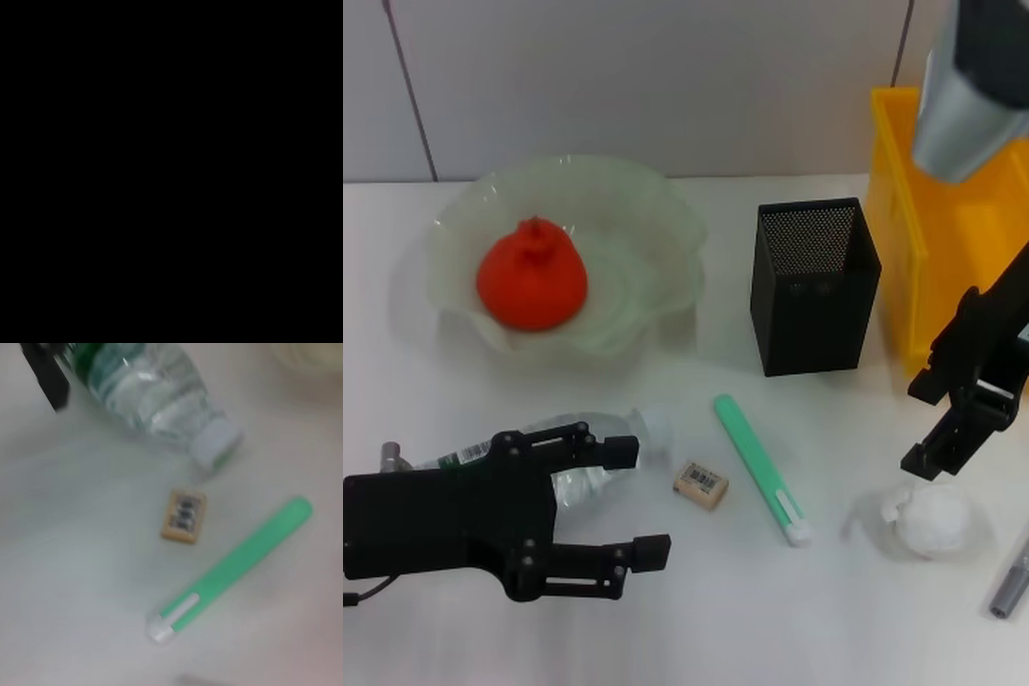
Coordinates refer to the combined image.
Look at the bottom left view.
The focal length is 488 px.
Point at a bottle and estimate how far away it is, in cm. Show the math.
Pixel: (150, 381)
Edge pixels: (117, 418), (186, 353)
Size in pixels = √((186 − 117)² + (418 − 353)²) = 95 px
Real size ≈ 5.7 cm
Distance = focal length × real size ÷ size in pixels = 488 × 5.7 ÷ 95 = 29.3 cm
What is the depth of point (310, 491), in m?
0.311
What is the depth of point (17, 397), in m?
0.359
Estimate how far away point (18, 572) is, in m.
0.318
